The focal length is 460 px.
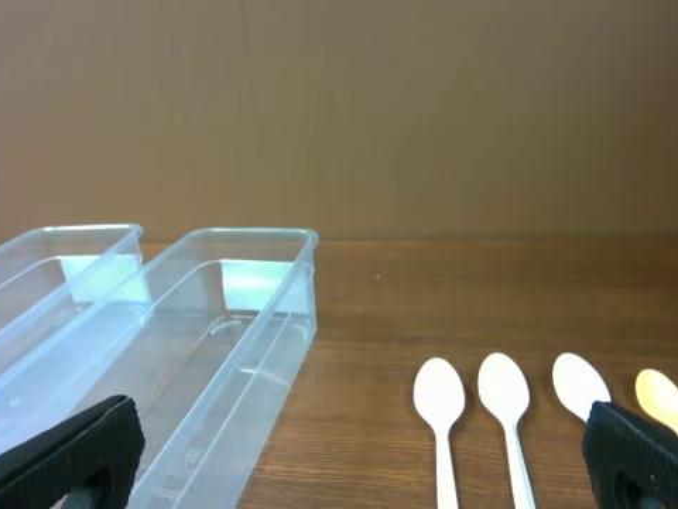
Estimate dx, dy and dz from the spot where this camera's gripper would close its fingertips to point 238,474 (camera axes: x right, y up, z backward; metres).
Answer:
(-0.068, -0.104, -0.196)

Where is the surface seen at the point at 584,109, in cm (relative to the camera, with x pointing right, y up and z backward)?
(28.8, 17.0, -52.0)

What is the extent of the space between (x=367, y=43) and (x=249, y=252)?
0.281m

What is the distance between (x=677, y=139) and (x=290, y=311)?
50.0 centimetres

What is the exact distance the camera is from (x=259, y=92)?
0.576m

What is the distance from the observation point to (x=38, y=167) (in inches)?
26.80

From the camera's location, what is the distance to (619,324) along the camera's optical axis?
41.5 cm

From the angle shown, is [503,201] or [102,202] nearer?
[503,201]

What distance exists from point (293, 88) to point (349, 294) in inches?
10.40

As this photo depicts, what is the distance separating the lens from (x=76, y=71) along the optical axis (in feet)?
1.974

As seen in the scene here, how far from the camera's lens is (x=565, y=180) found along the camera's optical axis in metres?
0.562

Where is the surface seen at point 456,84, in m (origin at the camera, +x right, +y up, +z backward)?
(0.139, 0.200, -0.530)

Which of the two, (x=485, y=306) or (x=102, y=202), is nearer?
(x=485, y=306)

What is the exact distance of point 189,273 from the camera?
0.451 m

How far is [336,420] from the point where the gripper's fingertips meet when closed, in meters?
0.265

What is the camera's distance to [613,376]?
1.160 feet

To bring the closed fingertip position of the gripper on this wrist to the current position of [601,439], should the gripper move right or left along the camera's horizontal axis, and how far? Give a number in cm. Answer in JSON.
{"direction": "right", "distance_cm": 4.6}

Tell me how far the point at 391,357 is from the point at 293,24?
0.391 m

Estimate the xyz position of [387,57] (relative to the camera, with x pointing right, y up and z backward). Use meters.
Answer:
(0.057, 0.230, -0.530)

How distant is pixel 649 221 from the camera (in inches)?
22.38

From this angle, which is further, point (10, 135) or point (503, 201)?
point (10, 135)

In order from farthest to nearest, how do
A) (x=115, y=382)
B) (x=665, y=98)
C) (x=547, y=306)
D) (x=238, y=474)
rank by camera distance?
(x=665, y=98), (x=547, y=306), (x=115, y=382), (x=238, y=474)

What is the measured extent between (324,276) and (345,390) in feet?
0.656

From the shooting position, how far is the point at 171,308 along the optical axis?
0.446m

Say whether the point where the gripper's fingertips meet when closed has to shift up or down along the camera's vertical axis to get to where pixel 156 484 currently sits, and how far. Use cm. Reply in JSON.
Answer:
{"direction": "down", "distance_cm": 6.5}

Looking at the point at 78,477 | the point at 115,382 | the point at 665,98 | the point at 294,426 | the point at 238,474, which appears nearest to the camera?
the point at 78,477

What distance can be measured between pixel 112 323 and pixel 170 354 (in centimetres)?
7.6
